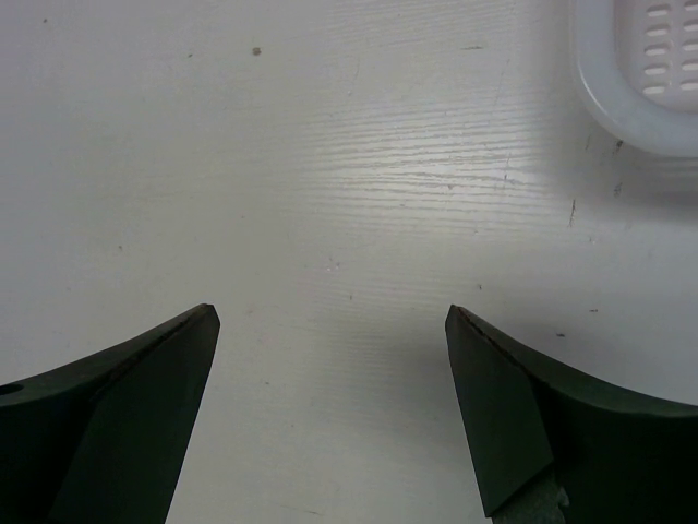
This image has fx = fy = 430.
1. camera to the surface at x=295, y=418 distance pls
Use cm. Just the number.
30.2
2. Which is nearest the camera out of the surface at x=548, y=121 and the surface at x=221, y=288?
surface at x=548, y=121
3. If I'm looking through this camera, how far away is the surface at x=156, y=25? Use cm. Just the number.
31.6
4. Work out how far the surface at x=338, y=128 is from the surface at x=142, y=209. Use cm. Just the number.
17.1
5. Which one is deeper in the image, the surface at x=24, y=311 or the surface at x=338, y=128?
surface at x=24, y=311
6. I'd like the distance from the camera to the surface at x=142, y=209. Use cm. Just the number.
33.3
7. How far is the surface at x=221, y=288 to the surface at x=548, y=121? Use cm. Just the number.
23.9
